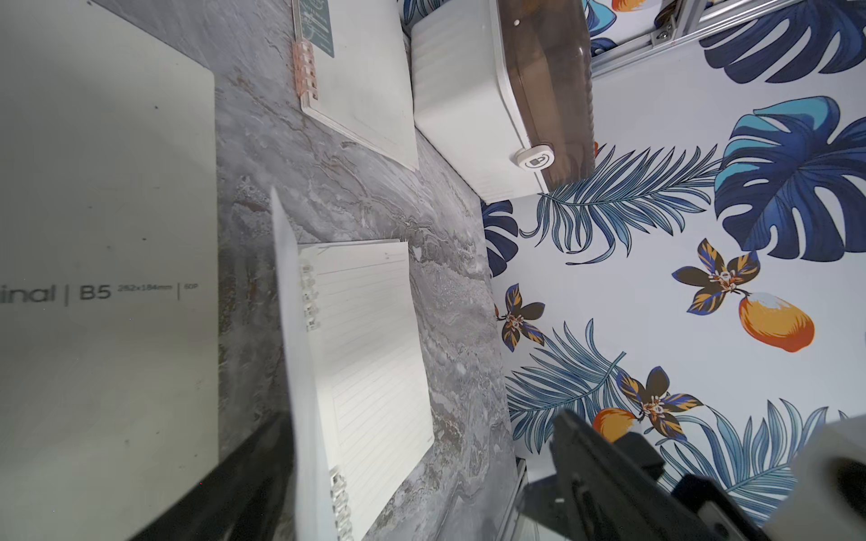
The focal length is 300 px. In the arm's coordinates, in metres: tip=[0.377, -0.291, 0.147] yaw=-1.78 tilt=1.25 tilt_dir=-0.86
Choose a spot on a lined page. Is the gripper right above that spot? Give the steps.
Lined page: pixel (371, 376)
Where the gripper would land: (201, 412)
Error right in the image ≈ 0.133 m
Error up in the image ≈ 0.020 m
Image right, in the arm's axes = (cos(yaw), sin(yaw)) = (cos(-1.78), sin(-1.78)) = (-0.208, -0.978)
Image up, in the arm's axes = (-sin(yaw), cos(yaw)) = (0.978, -0.208)
Move = error right × image right + error up × image up = 0.133 × (-0.208, -0.978) + 0.020 × (0.978, -0.208) = (-0.008, -0.134) m
Target = tip + move = (0.377, -0.291) + (-0.008, -0.134) = (0.369, -0.425) m
Length of the move = √((-0.008)² + (-0.134)²) = 0.134 m
Lined up (within 0.02 m)? 0.134 ≥ 0.02, so no
